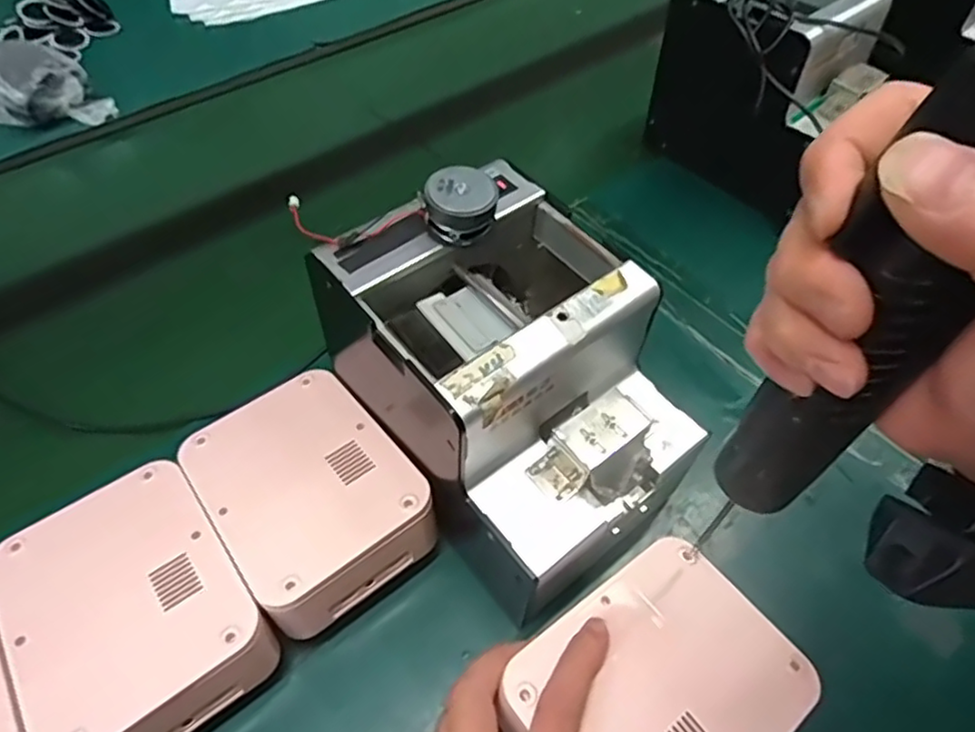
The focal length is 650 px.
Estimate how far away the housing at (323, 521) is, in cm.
35.4
